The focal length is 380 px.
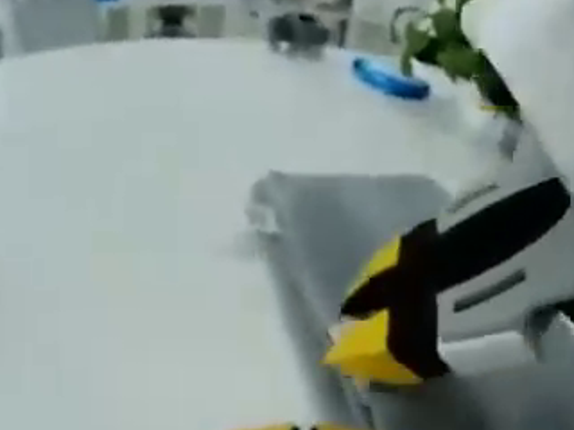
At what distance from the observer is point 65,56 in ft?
2.51

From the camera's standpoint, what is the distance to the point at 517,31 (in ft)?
0.24

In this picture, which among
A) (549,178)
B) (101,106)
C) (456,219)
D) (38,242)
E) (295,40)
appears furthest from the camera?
(295,40)

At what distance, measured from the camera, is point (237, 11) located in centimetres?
248.7

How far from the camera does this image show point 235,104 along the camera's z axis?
20.22 inches

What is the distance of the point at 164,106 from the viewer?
19.09 inches

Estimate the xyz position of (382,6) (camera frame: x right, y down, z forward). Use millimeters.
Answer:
(861, -1978, 3108)

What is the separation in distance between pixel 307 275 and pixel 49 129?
0.38 m

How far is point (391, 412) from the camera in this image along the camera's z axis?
0.554ft

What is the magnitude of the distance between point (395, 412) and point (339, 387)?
0.106 feet

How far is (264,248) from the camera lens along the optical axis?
267mm

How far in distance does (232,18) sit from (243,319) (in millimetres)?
2763

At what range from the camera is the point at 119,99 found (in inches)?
19.66

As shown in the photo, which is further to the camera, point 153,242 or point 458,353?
point 153,242

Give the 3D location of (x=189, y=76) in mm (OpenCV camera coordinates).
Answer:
(-169, -245, 622)

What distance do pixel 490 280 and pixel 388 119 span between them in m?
0.48

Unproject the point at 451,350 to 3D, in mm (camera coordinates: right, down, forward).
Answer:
(56, 45, 116)

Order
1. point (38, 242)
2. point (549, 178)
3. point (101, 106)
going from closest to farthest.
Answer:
point (549, 178)
point (38, 242)
point (101, 106)

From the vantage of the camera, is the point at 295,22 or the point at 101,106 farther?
the point at 295,22

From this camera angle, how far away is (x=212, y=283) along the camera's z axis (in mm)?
232

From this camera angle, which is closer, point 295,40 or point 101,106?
point 101,106

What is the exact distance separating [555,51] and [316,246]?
0.21 meters

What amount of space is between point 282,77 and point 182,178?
41.7 centimetres
